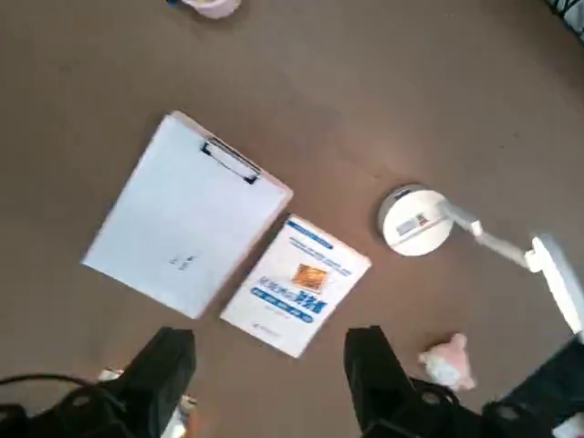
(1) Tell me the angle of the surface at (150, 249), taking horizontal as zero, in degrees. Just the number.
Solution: 1
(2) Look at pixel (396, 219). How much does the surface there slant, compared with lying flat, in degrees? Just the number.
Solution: 1
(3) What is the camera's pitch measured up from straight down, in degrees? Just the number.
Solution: 22
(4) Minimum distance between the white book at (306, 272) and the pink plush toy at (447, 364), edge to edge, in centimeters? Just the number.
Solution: 22.0
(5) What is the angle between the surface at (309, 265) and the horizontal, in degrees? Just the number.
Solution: 2
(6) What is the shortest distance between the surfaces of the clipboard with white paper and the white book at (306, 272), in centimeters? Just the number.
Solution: 1.7
